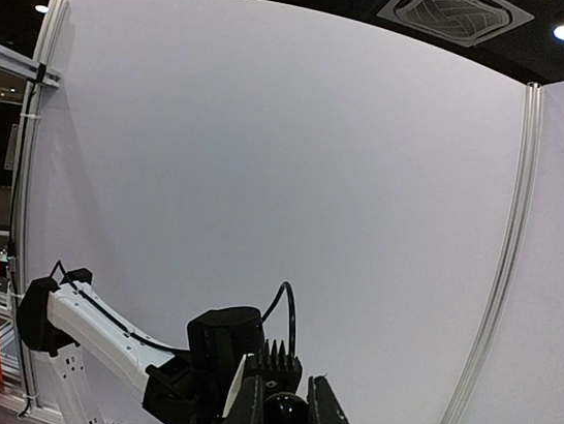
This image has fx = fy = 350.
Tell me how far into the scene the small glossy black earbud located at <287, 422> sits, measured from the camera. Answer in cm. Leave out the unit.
6.9

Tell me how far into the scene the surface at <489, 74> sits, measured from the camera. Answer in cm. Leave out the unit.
63.7

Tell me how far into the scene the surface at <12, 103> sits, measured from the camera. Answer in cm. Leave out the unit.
59.9

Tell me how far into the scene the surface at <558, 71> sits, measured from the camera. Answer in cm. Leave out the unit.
252.1

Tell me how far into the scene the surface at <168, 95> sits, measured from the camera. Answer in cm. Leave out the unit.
57.9

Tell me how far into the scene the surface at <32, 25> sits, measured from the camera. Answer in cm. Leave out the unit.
314.4

